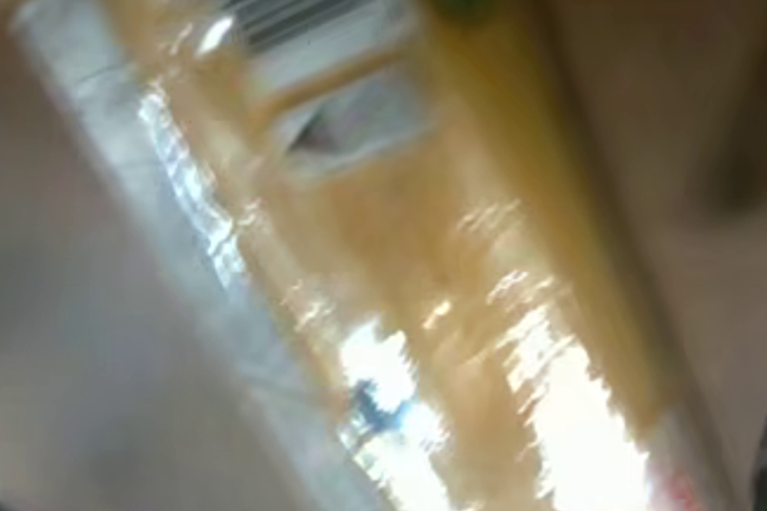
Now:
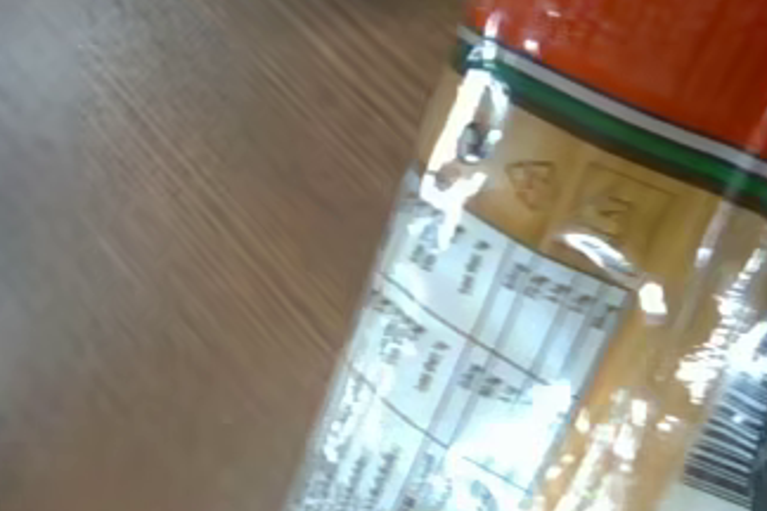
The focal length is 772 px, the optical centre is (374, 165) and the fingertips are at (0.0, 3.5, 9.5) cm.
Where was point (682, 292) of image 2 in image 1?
out of view
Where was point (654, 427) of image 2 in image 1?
[187, 48]
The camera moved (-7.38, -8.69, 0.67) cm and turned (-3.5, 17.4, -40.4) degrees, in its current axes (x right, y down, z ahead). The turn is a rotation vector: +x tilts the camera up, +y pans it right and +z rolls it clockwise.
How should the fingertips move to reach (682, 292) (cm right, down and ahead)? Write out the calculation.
In image 1: out of view, so can't triangulate
Estimated depth ≈ 9.1 cm
Right of the camera = (x − centre x) × depth / focal length = (682 − 374) × 9.1 / 772 = 3.6 cm
Down from the camera = (y − centre y) × depth / focal length = (292 − 165) × 9.1 / 772 = 1.5 cm
Offset = (right, down, depth) − fingertips = (3.6, 1.5, 9.1) − (0.0, 3.5, 9.5) = (3.6, -2.0, -0.4) cm
Would the fingertips close on that exact spot? no
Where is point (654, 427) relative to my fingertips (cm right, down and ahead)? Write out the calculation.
In image 1: (187, 48)
Lens distortion: small
With the camera's turn undone = (187, 48) rotated by (3.5, -17.4, 40.4) degrees = (87, -204)
Parallax in y = -204 − 427 = -631 px
Pixels from centre = -204 − 165 = -369 px
Depth = (focal length × move down − pixels from centre × move ahead) / parallax = (772 × (-8.69) − (-369) × 0.67) / (-631) = (-6708.68 − (-247.23)) / (-631) = -6461.45 / (-631) = 10.2 cm
Right of the camera = (x − centre x) × depth / focal length = (654 − 374) × 10.2 / 772 = 3.7 cm
Down from the camera = (y − centre y) × depth / focal length = (427 − 165) × 10.2 / 772 = 3.5 cm
Offset = (right, down, depth) − fingertips = (3.7, 3.5, 10.2) − (0.0, 3.5, 9.5) = (3.7, 0.0, 0.7) cm
Would the fingertips close on that exact spot? maybe
